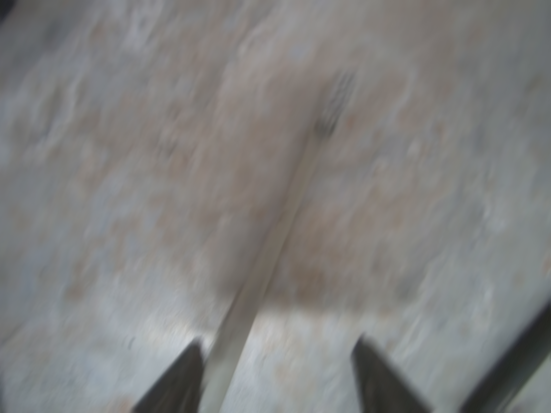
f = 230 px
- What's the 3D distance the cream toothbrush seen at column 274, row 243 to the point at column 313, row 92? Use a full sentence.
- The cream toothbrush seen at column 274, row 243 and the point at column 313, row 92 sit about 6.2 centimetres from each other.
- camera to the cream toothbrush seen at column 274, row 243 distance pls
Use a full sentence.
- In this image, the depth of the cream toothbrush seen at column 274, row 243 is roughly 10.4 centimetres.
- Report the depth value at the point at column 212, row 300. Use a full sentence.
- The point at column 212, row 300 sits 10.5 centimetres from the camera.
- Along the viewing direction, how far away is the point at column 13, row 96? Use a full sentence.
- The camera is separated from the point at column 13, row 96 by 8.9 centimetres.
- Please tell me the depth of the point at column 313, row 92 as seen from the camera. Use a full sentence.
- In this image, the depth of the point at column 313, row 92 is roughly 9.7 centimetres.
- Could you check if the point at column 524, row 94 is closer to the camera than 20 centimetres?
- Yes.
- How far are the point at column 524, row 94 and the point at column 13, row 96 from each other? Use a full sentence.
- Measured point to point, the point at column 524, row 94 and the point at column 13, row 96 are 20.7 centimetres apart.
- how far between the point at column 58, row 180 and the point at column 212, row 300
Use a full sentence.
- The direct distance between the point at column 58, row 180 and the point at column 212, row 300 works out to 7.6 centimetres.
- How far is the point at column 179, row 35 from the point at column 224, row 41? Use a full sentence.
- Taking depth into account, the point at column 179, row 35 and the point at column 224, row 41 are 1.6 centimetres apart.
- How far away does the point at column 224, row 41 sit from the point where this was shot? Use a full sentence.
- From where the picture was taken, the point at column 224, row 41 is about 9.2 centimetres away.
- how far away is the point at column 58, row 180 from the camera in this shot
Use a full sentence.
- From where the picture was taken, the point at column 58, row 180 is about 9.3 centimetres away.
